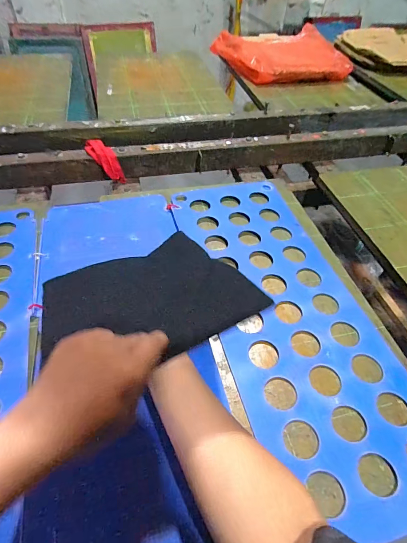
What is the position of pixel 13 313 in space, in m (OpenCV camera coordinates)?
(-0.265, 0.059, 0.458)

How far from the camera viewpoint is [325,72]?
43.00 inches

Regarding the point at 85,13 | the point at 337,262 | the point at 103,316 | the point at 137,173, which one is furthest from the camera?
the point at 85,13

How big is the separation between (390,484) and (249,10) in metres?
2.812

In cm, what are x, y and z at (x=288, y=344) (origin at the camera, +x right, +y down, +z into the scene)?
(11.7, 10.0, 45.0)

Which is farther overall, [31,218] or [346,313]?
[31,218]

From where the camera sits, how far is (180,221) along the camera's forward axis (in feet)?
1.964

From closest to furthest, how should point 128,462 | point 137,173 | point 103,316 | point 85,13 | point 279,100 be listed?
point 128,462
point 103,316
point 137,173
point 279,100
point 85,13

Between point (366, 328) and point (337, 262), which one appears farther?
point (337, 262)

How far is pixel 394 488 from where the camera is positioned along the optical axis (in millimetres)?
344

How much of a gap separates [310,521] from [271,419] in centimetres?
13.3

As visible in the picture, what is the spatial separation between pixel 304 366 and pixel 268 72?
0.975 meters

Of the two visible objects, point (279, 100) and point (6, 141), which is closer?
point (6, 141)

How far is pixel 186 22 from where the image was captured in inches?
87.21

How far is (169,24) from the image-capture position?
2.212 m

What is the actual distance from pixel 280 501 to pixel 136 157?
65.0 cm

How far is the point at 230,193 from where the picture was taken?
666 mm

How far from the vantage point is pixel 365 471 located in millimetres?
354

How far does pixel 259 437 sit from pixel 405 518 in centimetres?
15.7

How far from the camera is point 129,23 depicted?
85.44 inches

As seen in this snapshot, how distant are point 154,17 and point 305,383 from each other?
2586mm

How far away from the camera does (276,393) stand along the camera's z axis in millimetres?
406

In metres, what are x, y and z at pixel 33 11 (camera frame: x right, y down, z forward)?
(-1.029, -1.573, 1.985)
